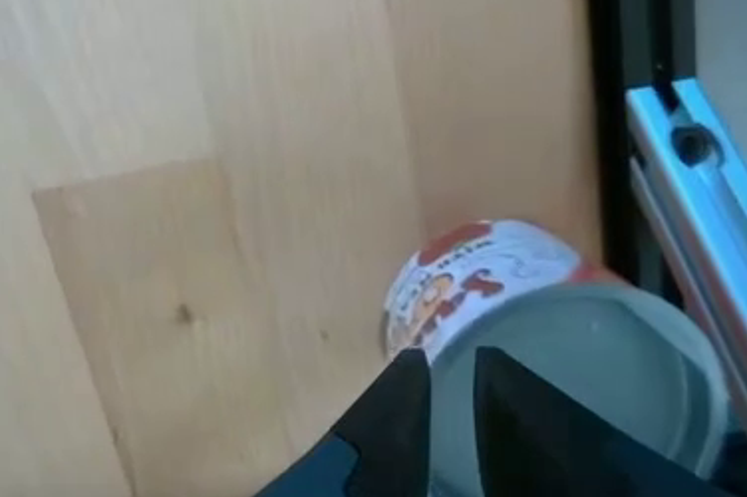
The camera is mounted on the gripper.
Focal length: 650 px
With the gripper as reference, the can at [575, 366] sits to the right.
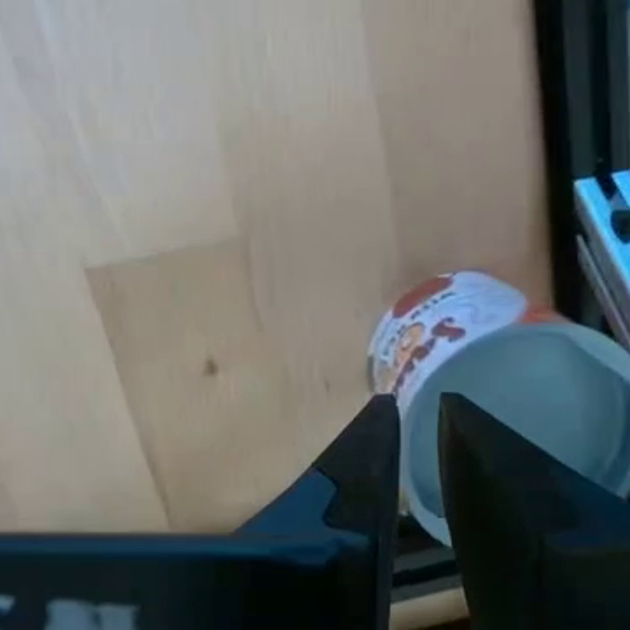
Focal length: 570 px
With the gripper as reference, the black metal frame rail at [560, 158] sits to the right.
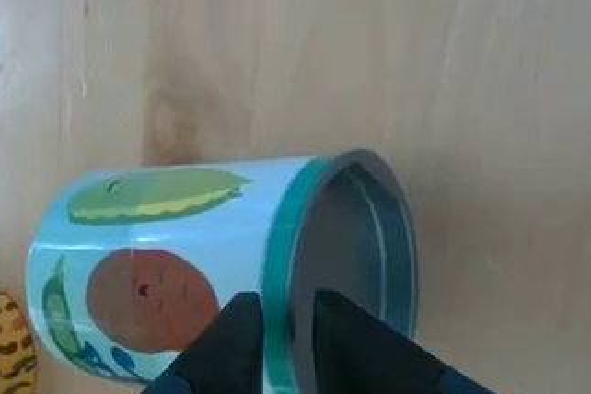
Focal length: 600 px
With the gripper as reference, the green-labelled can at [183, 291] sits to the left.
